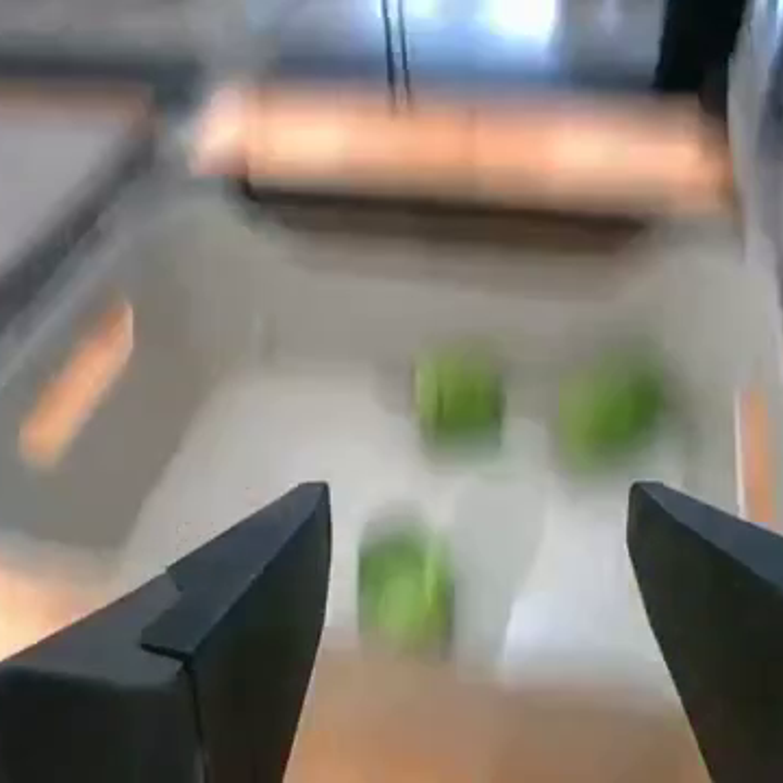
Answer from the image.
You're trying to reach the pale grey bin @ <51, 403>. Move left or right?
left
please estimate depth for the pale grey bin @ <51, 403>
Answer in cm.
20 centimetres
